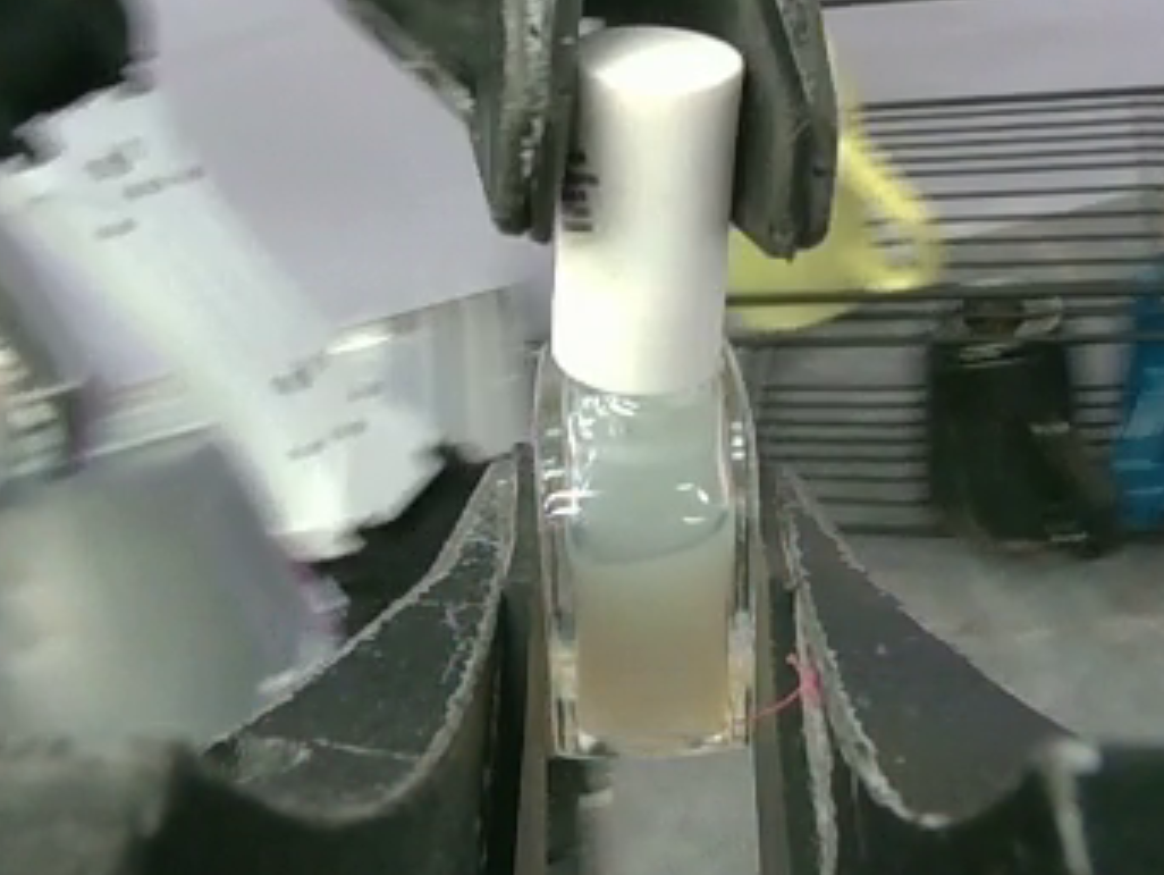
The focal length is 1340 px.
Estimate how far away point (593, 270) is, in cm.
11.8
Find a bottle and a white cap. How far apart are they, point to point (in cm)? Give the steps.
Bottle: at (644, 451), depth: about 12.0 cm
White cap: at (644, 209), depth: about 11.4 cm
Difference across the image: about 2.1 cm
Depth difference = 12.0 - 11.4 = 0.6 cm
Total distance = sqrt(difference across the image^2 + depth difference^2) = sqrt(2.1^2 + 0.6^2) = 2.2 cm
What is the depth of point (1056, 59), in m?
0.852
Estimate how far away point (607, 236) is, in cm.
11.6
